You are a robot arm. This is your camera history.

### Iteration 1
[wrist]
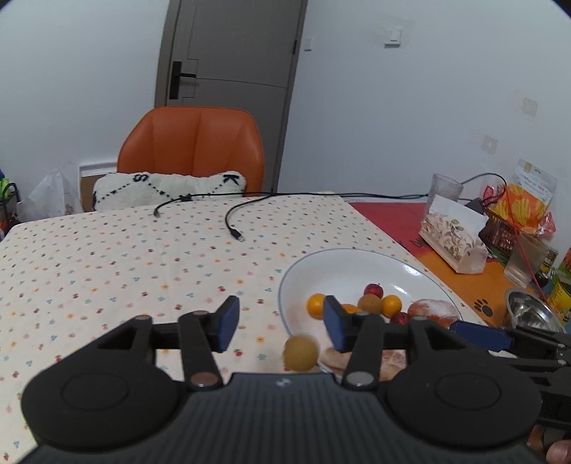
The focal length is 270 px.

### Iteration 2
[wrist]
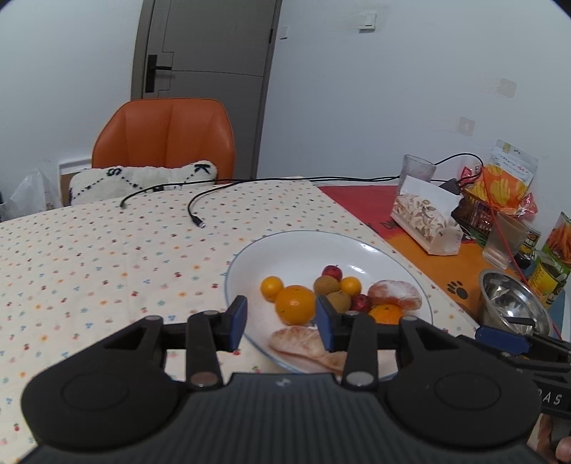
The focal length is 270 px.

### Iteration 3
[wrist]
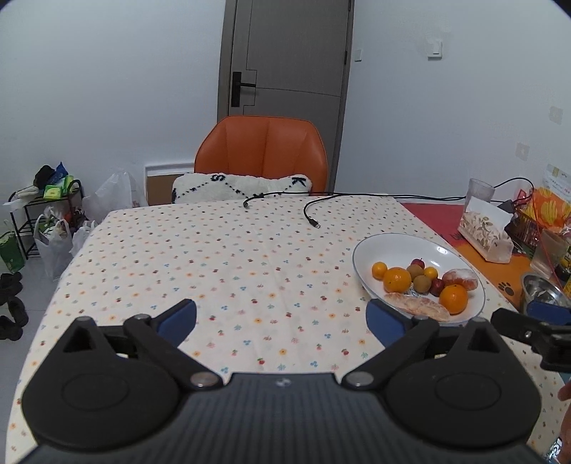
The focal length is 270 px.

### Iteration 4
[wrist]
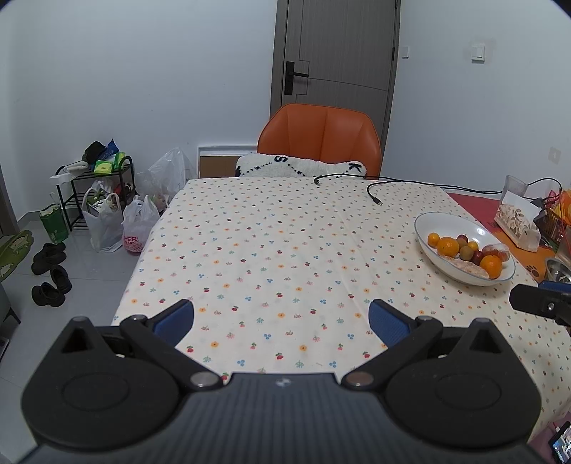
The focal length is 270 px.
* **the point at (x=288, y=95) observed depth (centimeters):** 159
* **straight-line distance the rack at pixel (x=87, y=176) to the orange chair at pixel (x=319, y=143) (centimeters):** 160
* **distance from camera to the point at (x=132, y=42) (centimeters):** 120
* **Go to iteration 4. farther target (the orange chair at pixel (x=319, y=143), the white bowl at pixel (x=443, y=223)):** orange chair
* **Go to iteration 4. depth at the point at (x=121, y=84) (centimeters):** 135
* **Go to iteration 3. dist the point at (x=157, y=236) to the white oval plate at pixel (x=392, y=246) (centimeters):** 40
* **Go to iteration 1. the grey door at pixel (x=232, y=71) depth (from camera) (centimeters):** 138
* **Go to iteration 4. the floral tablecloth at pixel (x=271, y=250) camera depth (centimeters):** 39
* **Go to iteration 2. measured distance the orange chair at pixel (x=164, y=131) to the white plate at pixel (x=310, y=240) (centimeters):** 69
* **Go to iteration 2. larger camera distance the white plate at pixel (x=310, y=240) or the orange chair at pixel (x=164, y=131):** orange chair
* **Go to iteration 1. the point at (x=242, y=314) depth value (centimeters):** 26
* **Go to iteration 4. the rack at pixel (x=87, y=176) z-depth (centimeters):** 147
